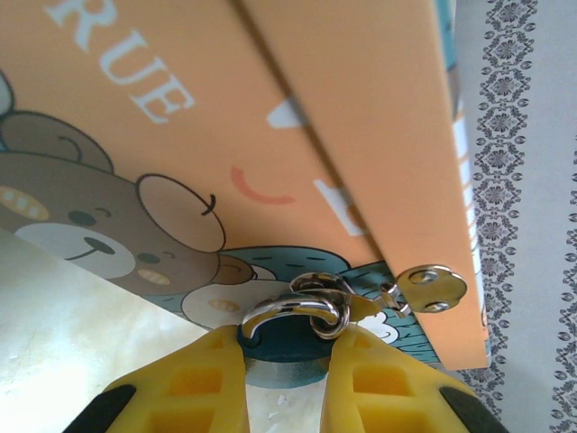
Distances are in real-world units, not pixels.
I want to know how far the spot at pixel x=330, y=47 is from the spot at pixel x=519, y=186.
~649 mm

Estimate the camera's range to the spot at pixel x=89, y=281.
~122 mm

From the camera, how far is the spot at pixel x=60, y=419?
~117 mm

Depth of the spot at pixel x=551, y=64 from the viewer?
~542 mm

